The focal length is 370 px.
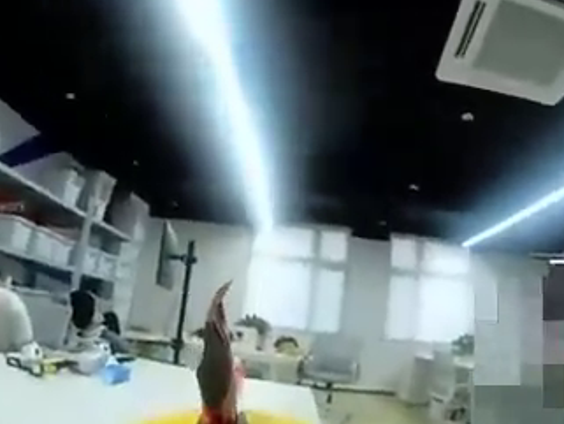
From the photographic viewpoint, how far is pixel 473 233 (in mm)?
4998

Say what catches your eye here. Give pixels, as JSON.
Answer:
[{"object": "coffee sachet", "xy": [216, 414]}]

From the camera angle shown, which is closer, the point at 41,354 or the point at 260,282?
the point at 41,354

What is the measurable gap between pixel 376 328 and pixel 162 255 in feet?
12.046

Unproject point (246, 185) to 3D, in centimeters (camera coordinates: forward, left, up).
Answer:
(448.5, 42.4, 32.1)

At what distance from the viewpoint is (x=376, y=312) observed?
4816 millimetres

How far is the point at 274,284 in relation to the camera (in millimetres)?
5063

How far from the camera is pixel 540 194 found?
11.289 feet

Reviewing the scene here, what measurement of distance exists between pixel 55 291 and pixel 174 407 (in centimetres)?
306.5

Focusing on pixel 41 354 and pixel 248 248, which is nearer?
pixel 41 354

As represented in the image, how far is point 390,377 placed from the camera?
447.1 cm

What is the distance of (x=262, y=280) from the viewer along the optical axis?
5.089 metres

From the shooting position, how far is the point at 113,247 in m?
4.233

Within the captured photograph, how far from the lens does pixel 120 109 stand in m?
2.939

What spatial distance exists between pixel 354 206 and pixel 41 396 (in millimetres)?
4206

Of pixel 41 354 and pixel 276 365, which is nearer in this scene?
pixel 41 354

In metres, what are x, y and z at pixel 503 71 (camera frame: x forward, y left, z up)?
(1.725, -1.277, 0.806)

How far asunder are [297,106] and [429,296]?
346.1 centimetres
